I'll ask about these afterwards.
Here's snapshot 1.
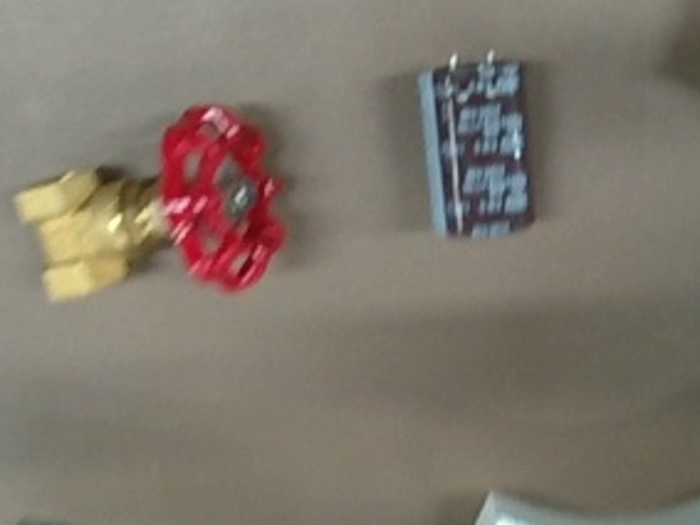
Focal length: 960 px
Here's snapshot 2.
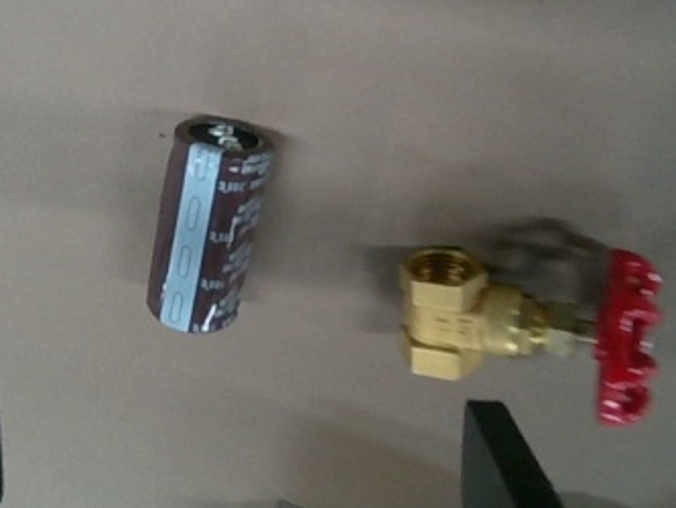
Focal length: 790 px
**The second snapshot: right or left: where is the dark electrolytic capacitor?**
left

